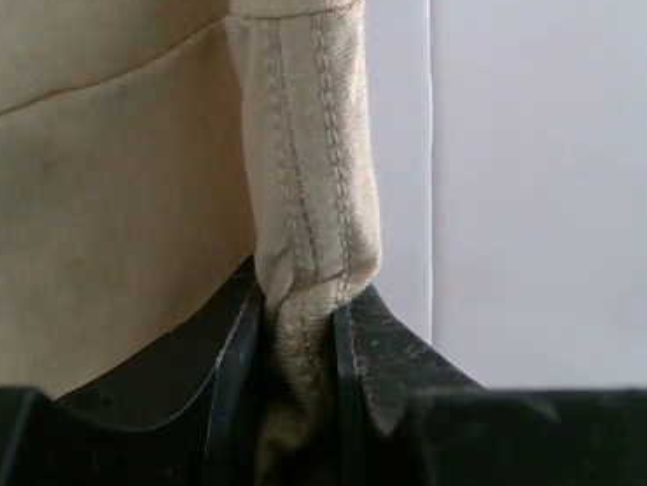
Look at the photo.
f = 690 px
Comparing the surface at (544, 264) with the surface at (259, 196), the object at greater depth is the surface at (544, 264).
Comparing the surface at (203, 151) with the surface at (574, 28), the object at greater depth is the surface at (574, 28).
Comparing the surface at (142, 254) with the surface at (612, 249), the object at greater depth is the surface at (612, 249).
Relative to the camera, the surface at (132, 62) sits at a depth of fourteen centimetres.
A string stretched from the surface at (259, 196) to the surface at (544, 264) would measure seventy centimetres.
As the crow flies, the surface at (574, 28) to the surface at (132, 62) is sixty-five centimetres.
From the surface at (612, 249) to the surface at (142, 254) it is sixty-eight centimetres.
